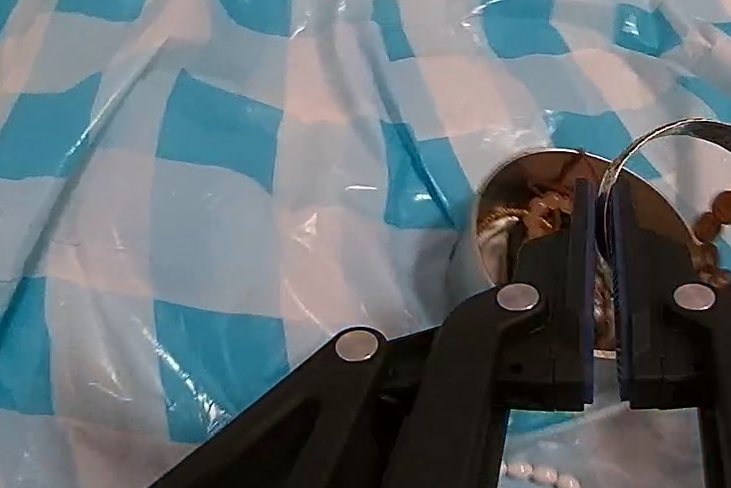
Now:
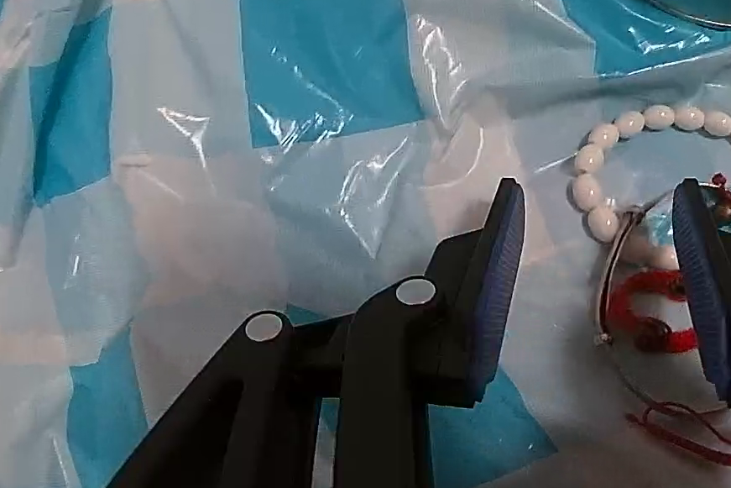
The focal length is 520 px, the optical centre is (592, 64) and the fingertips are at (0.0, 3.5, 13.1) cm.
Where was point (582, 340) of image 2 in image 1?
out of view
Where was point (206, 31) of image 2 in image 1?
[128, 333]
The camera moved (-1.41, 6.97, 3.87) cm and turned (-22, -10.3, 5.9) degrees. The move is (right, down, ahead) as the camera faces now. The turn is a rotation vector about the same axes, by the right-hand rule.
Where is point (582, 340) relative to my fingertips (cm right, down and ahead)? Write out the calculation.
Same point in image 1: out of view, so can't triangulate
Depth by eye ≈ 11.5 cm
Right of the camera ≈ -0.3 cm
Down from the camera ≈ 6.8 cm
From the fingertips = (right, down, depth) − fingertips = (-0.3, 6.8, 11.5) − (0.0, 3.5, 13.1) = (-0.3, 3.3, -1.6) cm
Between the fingers? no
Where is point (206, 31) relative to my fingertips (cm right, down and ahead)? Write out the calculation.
Same point in image 1: (128, 333)
Lens distortion: too large to triangulate
Depth by eye ≈ 12.8 cm
Right of the camera ≈ -12.0 cm
Down from the camera ≈ -1.0 cm
From the fingertips = (right, down, depth) − fingertips = (-12.0, -1.0, 12.8) − (0.0, 3.5, 13.1) = (-12.0, -4.5, -0.3) cm
Between the fingers? no
